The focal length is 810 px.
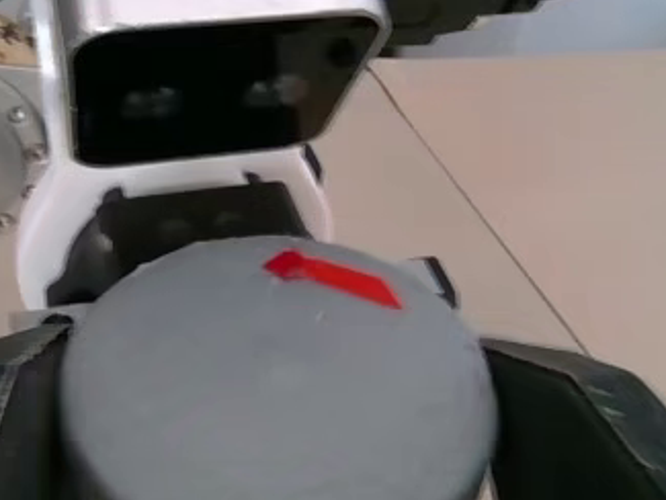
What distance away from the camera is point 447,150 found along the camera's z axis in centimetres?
57.5

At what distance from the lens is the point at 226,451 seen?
0.079 metres

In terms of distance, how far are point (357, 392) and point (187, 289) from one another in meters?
0.026

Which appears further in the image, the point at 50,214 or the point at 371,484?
the point at 50,214

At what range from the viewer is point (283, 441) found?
0.081m

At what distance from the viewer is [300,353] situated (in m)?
0.090

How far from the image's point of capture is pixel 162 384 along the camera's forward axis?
85 millimetres

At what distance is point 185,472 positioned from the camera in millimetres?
77

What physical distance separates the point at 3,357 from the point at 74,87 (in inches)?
1.53

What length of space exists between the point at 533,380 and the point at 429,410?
0.43 inches

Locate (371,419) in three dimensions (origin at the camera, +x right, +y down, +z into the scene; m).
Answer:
(0.004, 0.017, 0.084)

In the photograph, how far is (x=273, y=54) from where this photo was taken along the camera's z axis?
104mm

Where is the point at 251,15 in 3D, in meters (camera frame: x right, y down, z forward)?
(-0.010, -0.028, 0.096)

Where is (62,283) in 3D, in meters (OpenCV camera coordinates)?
(-0.049, 0.006, 0.140)

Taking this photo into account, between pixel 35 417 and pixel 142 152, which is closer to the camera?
pixel 35 417

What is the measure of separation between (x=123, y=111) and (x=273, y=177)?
4.2cm

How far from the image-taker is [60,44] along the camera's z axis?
98mm

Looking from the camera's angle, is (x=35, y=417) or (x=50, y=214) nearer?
(x=35, y=417)

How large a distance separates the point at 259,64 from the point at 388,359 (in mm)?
42

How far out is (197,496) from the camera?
75 millimetres
